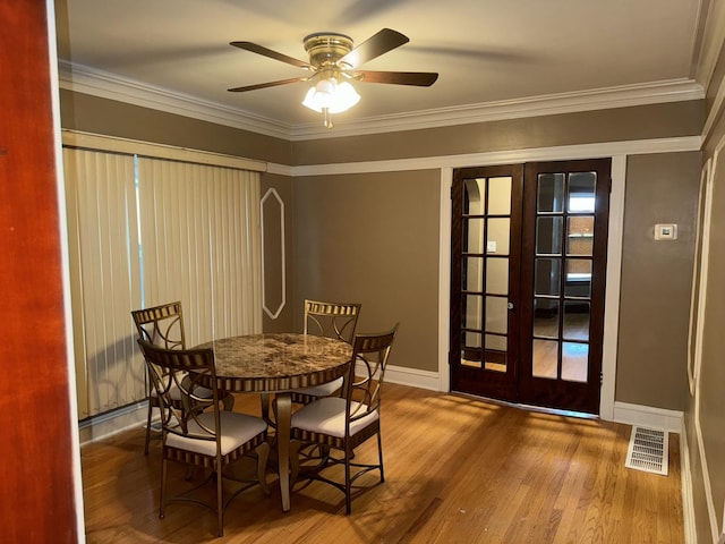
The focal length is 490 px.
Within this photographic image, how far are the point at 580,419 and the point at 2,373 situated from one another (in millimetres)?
4027

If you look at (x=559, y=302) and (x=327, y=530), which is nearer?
(x=327, y=530)

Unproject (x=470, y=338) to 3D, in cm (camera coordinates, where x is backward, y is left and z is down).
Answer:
(-442, -99, 60)

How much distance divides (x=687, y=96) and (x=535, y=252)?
4.87ft

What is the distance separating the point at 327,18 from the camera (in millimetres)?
2408

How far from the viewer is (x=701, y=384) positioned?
2271 millimetres

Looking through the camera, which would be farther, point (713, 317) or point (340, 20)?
point (340, 20)

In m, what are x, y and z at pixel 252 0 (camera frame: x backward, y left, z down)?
(-2.22, 0.50, -1.24)

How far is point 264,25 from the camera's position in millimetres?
2496

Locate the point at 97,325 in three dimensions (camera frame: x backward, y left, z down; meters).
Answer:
(-3.40, 1.86, 0.38)

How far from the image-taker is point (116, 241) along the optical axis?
11.4ft

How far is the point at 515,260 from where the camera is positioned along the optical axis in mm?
4062

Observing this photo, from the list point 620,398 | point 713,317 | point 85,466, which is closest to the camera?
point 713,317

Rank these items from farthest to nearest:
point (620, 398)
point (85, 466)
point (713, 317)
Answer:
point (620, 398), point (85, 466), point (713, 317)

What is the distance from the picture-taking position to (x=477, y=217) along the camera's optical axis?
4.25 metres

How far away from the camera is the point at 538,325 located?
4.04 m

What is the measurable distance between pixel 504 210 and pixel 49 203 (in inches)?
151

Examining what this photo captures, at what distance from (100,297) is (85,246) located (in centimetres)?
37

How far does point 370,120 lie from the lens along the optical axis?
179 inches

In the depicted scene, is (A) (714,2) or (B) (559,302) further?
(B) (559,302)

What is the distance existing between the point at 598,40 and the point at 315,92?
158cm

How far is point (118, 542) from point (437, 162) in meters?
3.58

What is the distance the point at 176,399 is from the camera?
304 centimetres
